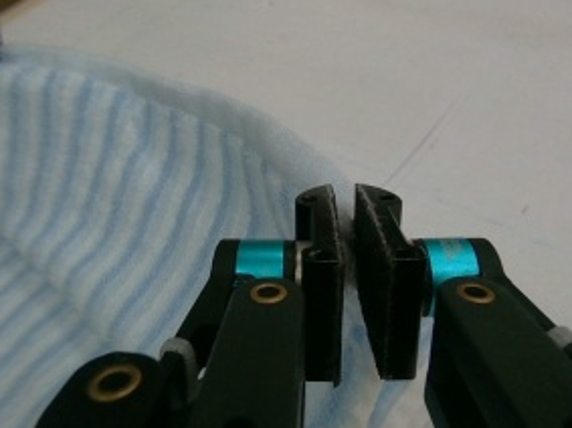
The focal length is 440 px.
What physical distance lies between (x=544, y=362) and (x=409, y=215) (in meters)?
0.151

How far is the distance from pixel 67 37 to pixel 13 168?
0.739 ft

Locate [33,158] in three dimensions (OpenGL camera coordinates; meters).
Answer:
(-0.134, 0.030, -0.235)

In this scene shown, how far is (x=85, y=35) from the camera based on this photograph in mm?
400

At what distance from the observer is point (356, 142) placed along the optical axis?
237 millimetres

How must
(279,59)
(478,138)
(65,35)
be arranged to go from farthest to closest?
1. (65,35)
2. (279,59)
3. (478,138)

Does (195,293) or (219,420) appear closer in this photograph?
(219,420)

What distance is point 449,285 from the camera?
70mm

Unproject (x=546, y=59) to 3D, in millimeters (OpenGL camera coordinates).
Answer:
(146, 87, -239)

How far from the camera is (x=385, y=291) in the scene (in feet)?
0.252

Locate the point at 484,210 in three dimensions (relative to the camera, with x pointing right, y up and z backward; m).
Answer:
(0.088, 0.001, -0.192)

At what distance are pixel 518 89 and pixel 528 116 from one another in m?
0.021

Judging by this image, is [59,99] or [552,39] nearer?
[59,99]

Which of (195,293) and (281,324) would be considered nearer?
(281,324)

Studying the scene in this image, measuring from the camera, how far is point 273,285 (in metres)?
0.071

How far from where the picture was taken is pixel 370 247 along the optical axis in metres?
0.089

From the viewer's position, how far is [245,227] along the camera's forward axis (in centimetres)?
19.7

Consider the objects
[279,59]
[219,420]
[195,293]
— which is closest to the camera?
[219,420]

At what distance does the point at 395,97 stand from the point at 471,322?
0.210 metres

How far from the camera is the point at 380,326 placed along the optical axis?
0.079 m

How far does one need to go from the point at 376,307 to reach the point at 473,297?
0.064 feet

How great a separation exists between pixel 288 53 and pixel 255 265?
25.2 centimetres

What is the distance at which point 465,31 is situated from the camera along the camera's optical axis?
0.894 feet
